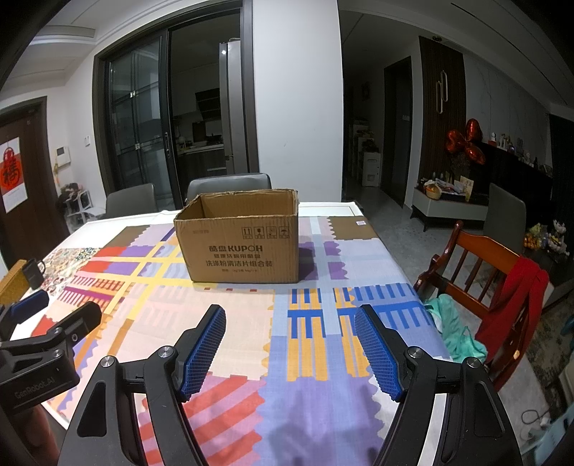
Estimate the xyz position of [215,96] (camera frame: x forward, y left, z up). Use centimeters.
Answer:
(277.8, 119.3, 239.9)

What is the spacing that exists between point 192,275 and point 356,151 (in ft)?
12.050

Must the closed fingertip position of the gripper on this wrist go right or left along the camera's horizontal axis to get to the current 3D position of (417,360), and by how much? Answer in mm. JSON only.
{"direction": "right", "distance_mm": 47}

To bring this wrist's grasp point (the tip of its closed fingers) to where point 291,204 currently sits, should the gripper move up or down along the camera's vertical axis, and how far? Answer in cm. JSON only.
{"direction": "up", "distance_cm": 13.2}

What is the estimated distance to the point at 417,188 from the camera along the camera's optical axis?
2142 millimetres

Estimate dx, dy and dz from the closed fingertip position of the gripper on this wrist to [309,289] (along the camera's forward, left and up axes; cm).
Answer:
(29.2, -3.7, -4.6)

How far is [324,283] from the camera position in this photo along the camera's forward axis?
0.433m

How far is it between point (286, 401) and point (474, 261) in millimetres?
2221

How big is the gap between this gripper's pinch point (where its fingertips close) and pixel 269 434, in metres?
0.201

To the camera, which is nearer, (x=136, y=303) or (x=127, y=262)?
(x=136, y=303)

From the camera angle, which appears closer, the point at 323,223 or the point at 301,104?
the point at 323,223

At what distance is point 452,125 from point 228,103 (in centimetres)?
232.2

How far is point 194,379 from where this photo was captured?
7.0 centimetres

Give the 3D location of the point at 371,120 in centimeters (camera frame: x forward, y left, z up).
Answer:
(316.6, -138.7, 217.3)

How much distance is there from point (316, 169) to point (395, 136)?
2136 millimetres

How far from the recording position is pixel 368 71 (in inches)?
105.47

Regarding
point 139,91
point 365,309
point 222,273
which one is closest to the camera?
point 365,309

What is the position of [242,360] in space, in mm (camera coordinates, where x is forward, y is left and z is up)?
(291, 70, -166)

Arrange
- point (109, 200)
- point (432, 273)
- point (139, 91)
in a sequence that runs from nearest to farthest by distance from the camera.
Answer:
point (432, 273) → point (109, 200) → point (139, 91)

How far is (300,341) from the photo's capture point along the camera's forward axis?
32.0 centimetres

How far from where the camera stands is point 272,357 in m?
0.295

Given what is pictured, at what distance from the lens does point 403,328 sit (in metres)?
0.319

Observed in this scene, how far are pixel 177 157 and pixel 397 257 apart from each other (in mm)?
2018

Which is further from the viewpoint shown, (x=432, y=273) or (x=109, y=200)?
(x=109, y=200)

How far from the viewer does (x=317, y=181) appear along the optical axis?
1.520m

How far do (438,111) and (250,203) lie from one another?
2.439 metres

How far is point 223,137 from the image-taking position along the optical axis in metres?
1.572
